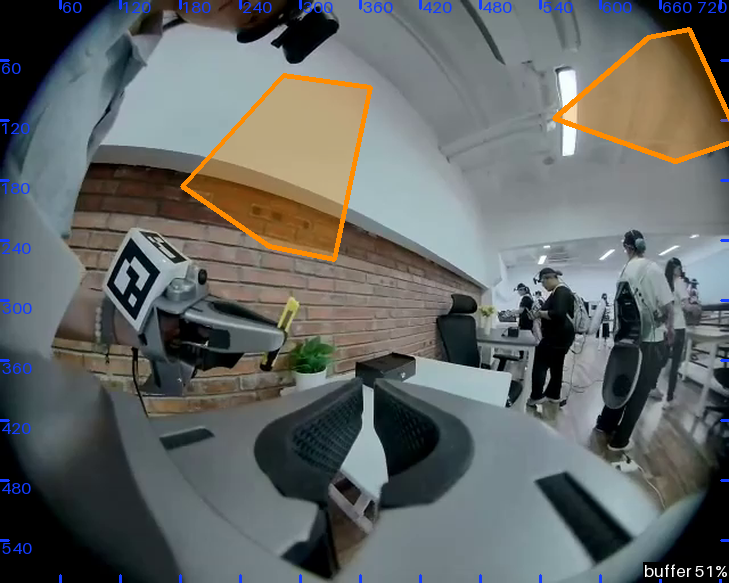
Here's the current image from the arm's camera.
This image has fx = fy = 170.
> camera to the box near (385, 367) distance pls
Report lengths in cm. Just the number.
64.9
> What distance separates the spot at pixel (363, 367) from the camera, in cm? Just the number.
66.0
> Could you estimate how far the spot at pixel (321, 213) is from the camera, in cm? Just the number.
70.1
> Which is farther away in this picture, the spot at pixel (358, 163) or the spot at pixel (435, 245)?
spot at pixel (435, 245)
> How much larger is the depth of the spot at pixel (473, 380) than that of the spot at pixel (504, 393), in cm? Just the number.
15.3
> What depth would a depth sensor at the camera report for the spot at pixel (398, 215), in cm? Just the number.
85.4
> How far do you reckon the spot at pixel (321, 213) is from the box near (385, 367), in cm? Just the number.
70.1
